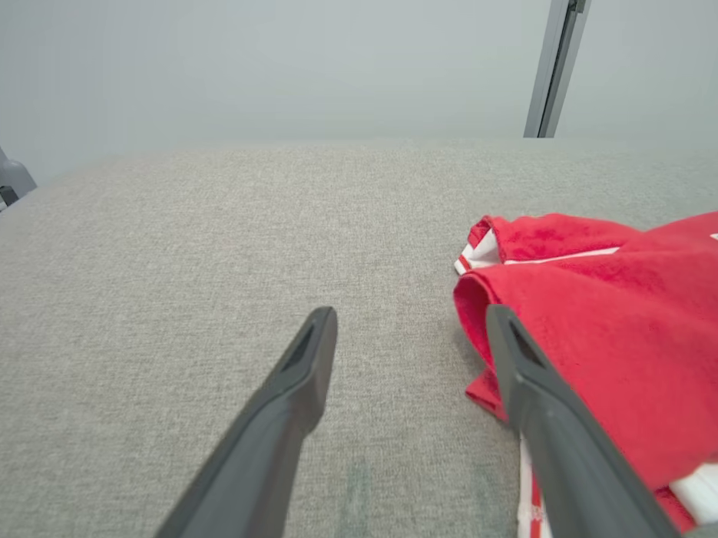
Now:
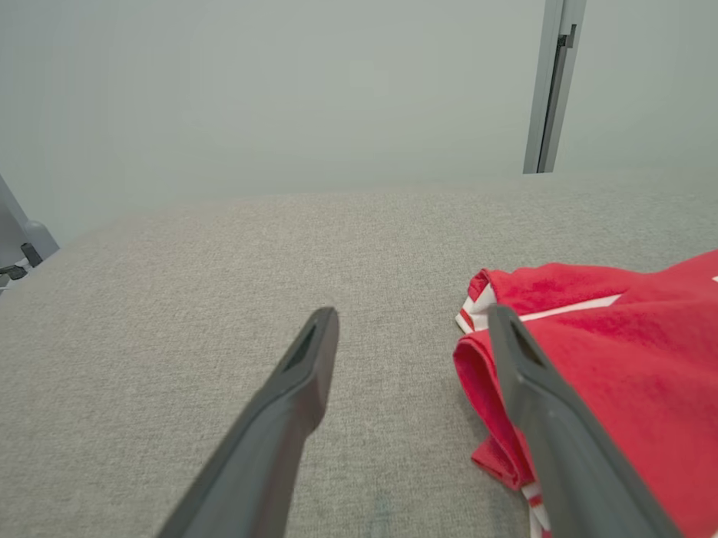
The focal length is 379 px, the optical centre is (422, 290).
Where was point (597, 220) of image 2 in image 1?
[597, 183]
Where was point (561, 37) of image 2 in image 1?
[572, 2]
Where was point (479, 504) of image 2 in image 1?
[471, 435]
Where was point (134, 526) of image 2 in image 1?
[125, 443]
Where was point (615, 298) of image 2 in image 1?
[615, 249]
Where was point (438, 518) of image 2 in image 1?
[431, 445]
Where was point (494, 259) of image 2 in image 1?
[495, 213]
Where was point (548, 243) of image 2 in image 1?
[548, 201]
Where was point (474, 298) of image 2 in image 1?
[474, 244]
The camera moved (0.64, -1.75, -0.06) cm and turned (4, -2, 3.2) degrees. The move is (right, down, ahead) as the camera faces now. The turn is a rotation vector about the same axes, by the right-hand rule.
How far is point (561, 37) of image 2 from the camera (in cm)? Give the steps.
Same point in image 1: (572, 2)
Lens distortion: too large to triangulate
Estimated depth ≈ 61.8 cm
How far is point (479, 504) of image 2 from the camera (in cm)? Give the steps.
Same point in image 1: (471, 435)
Lens distortion: small
Without the rotation = (471, 435) rotated by (-4, 2, -3.2) degrees = (495, 464)
Parallax in y = 464 - 504 = -40 px
Pixels from centre = 464 - 290 = 174 px
Depth = (focal length × move down - pixels from centre × move ahead) / parallax = (379 × (-1.75) - 174 × (-0.06)) / (-40) = (-663.25 - (-10.44)) / (-40) = -652.81 / (-40) = 16.3 cm
